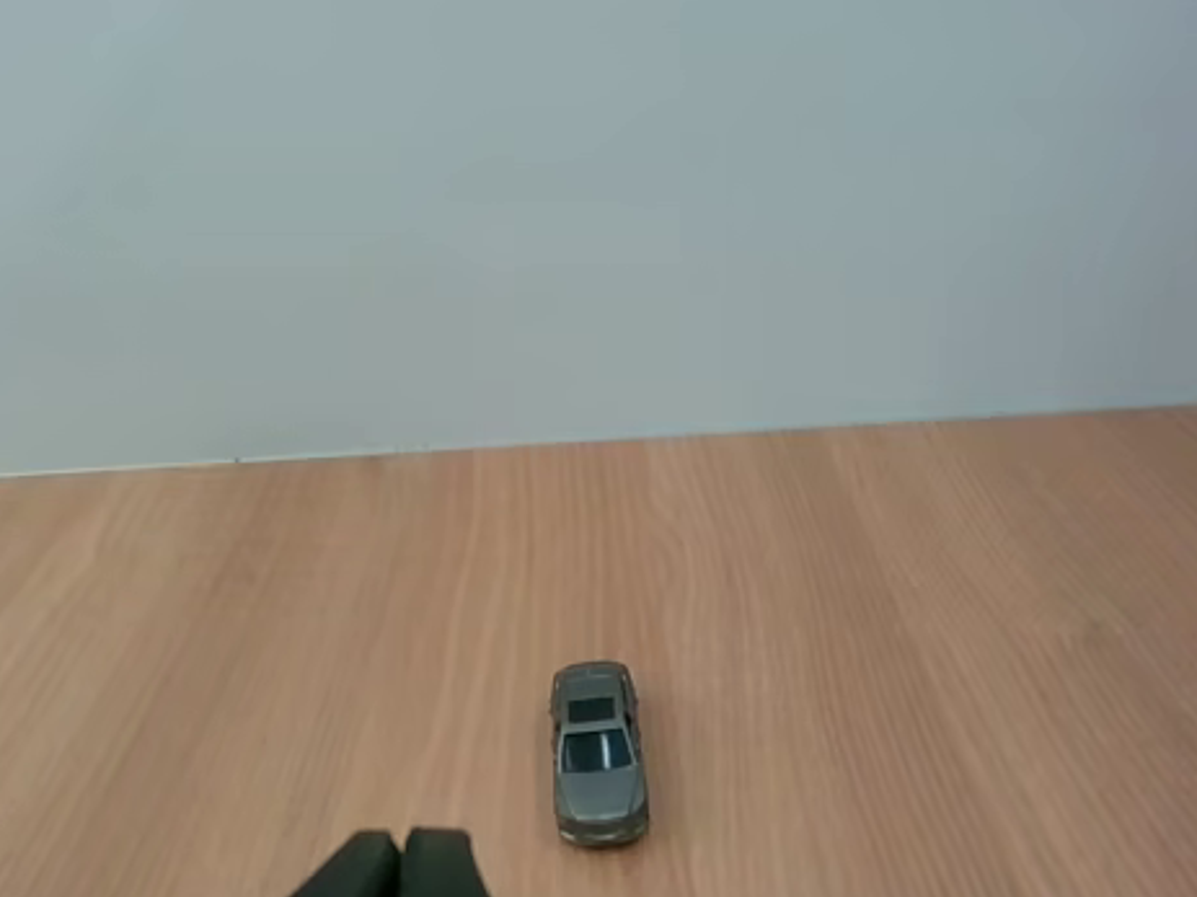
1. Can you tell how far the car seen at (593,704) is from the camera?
The car seen at (593,704) sits about 0.297 m away.
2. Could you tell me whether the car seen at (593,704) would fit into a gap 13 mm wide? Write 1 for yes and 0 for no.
0
